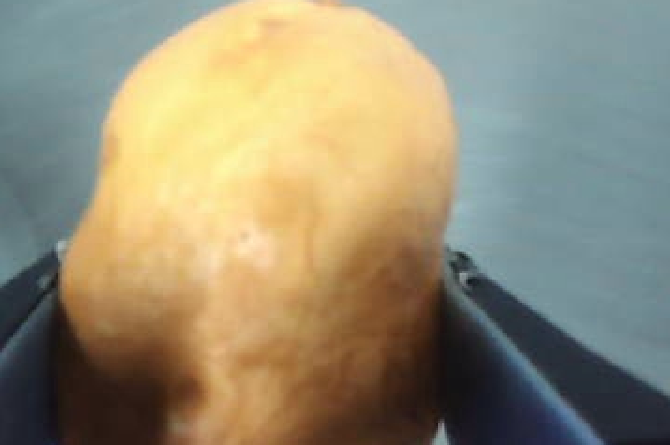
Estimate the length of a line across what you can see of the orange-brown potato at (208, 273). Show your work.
True size ≈ 4.9 cm
Edge pixels: (66, 264), (437, 289)
Apparent size = √((437 - 66)² + (289 - 264)²) = 372 px
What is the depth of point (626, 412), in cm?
8.5
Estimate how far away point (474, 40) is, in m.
0.644
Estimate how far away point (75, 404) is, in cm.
10.5
